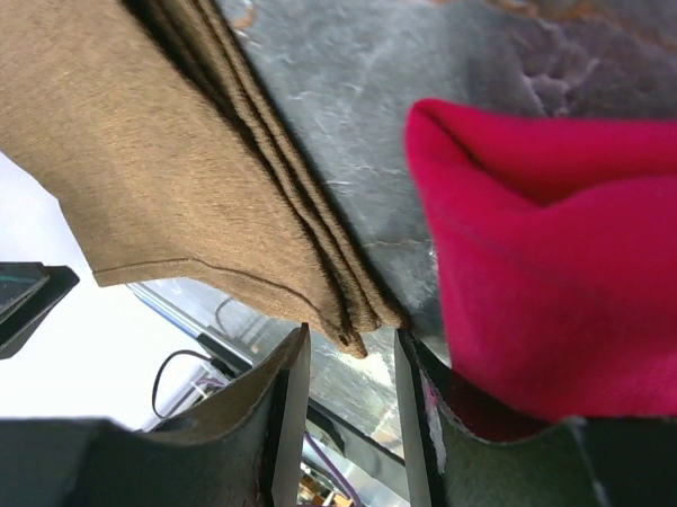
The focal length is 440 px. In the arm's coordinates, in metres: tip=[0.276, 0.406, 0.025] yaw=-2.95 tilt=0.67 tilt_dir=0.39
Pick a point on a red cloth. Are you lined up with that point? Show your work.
Red cloth: at (577, 228)
Going straight down, the gripper lands at: (355, 329)
Error right in the picture: about 0.042 m
Error up in the picture: about 0.097 m
Picture right, in the arm's axes = (cos(yaw), sin(yaw)) = (cos(-2.95), sin(-2.95)) = (-0.982, -0.190)
Picture up, in the arm's axes = (-sin(yaw), cos(yaw)) = (0.190, -0.982)
Move = error right * picture right + error up * picture up = 0.042 * (-0.982, -0.190) + 0.097 * (0.190, -0.982) = (-0.023, -0.103) m
Goal = tip + move = (0.276, 0.406) + (-0.023, -0.103) = (0.253, 0.303) m
Distance to move = sqrt((-0.023)^2 + (-0.103)^2) = 0.106 m
Lined up (within 0.02 m)? 0.106 >= 0.02, so no
